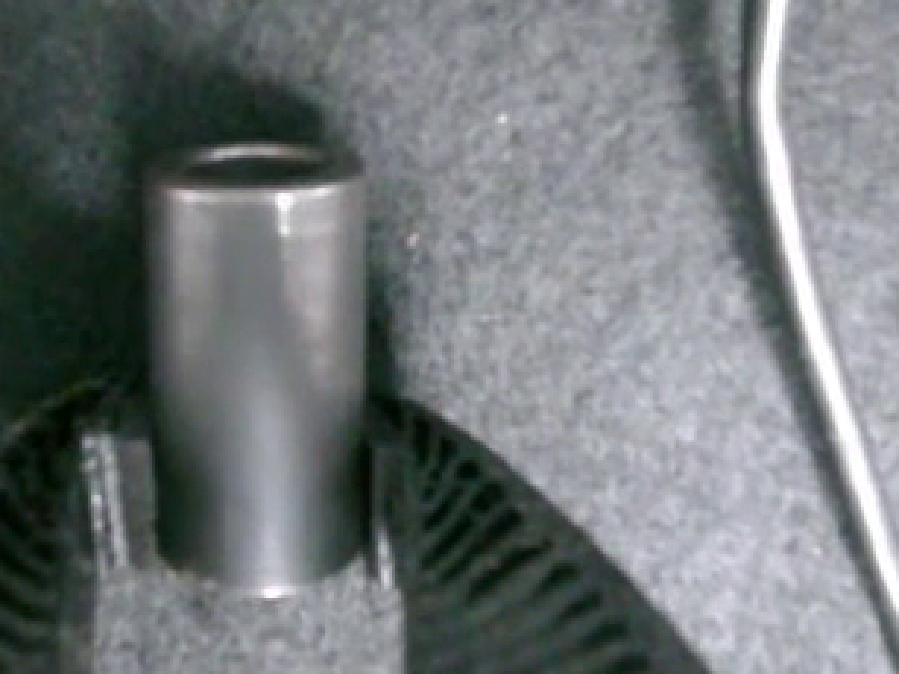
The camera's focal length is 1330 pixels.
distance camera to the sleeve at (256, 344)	107 mm
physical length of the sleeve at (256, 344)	38 mm
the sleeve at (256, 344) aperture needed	18 mm
